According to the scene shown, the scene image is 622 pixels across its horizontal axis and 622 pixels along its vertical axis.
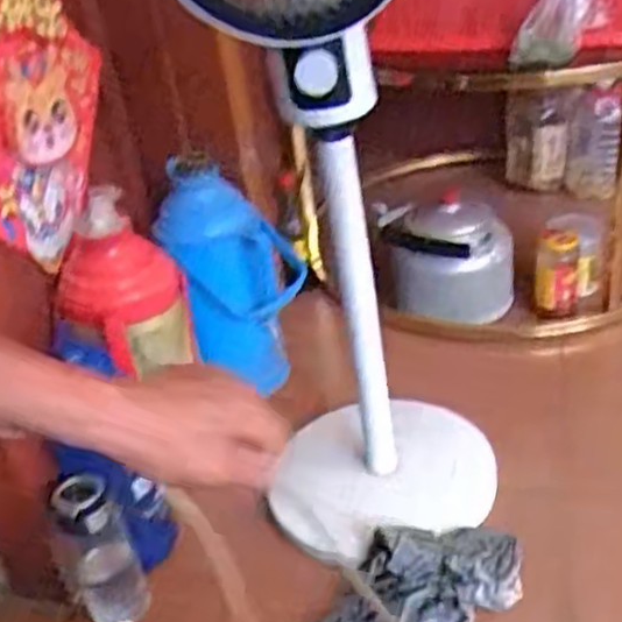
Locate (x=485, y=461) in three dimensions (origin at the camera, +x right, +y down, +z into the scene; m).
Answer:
(0.225, 0.195, 1.068)

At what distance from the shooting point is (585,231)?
56.38 inches

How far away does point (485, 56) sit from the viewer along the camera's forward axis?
1147 mm

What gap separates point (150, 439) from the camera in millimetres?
520

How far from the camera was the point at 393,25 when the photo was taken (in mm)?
1130

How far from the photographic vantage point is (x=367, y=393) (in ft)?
3.39

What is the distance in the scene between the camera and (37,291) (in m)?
1.10

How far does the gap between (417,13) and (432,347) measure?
0.53 meters

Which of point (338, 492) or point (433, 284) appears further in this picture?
point (433, 284)

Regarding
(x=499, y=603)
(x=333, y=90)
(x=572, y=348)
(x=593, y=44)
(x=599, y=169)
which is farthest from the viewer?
(x=599, y=169)

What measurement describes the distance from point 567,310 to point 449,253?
0.774ft

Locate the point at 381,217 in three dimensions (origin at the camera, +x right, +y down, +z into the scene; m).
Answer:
(0.117, -0.152, 1.383)

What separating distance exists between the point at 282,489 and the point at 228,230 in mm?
351

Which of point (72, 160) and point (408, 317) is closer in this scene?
point (72, 160)

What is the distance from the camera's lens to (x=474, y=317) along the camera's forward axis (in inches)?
55.02

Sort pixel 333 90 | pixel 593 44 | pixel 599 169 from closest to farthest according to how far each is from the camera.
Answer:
pixel 333 90, pixel 593 44, pixel 599 169

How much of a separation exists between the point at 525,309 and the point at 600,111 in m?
0.50

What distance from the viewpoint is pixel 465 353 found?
4.436ft

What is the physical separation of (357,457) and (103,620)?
373mm

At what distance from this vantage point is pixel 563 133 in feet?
5.68

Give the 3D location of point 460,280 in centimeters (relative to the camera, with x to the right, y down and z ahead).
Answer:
(24.3, -5.0, 135.3)

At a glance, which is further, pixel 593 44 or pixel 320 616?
pixel 593 44

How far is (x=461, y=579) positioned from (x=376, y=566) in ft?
0.34
